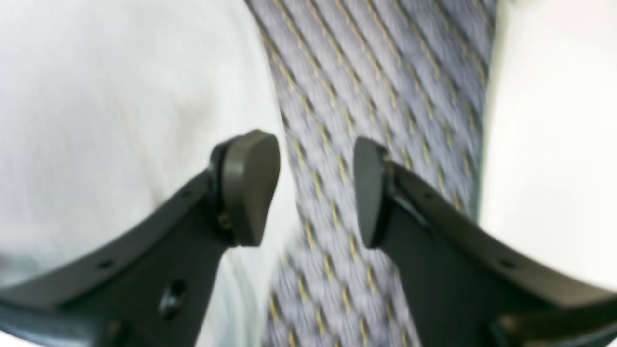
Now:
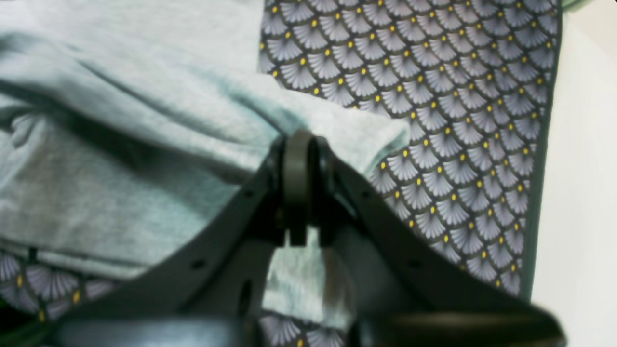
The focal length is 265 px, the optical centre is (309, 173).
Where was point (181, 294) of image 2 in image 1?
on the gripper
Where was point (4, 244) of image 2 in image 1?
out of view
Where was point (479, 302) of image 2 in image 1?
on the gripper
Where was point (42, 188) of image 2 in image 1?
out of view
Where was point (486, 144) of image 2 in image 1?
hidden
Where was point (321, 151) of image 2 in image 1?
on the gripper
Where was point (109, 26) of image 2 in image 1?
out of view
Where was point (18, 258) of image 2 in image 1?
out of view
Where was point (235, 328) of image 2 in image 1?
on the gripper
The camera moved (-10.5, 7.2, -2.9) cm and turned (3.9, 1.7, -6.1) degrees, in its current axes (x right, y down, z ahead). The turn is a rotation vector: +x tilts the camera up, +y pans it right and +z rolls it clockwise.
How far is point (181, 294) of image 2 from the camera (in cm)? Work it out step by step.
Match in image 1: it moves with the camera, so can't triangulate
Depth by eye ≈ 5.0 cm
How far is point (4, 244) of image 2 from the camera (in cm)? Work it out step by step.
Match in image 1: out of view, so can't triangulate
Depth by eye ≈ 16.3 cm
